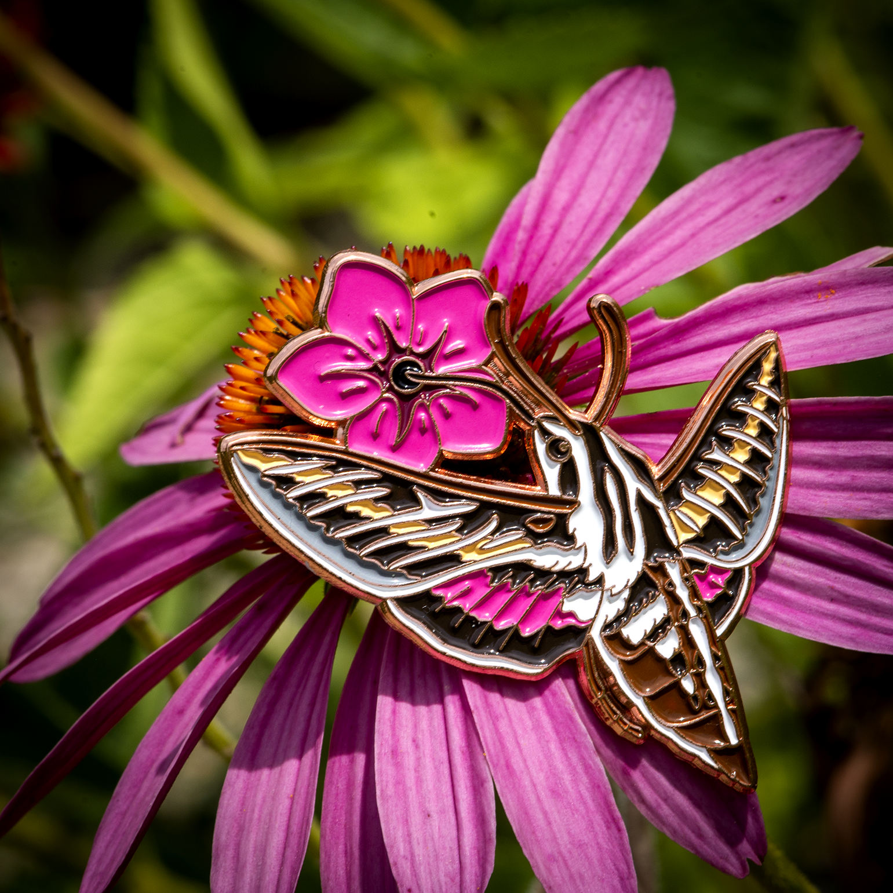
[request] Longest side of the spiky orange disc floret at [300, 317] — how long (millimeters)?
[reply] Maybe 28 millimeters.
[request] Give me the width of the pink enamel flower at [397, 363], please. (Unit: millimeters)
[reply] I'd put it at 18 millimeters.
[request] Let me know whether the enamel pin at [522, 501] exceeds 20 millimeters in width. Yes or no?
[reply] yes
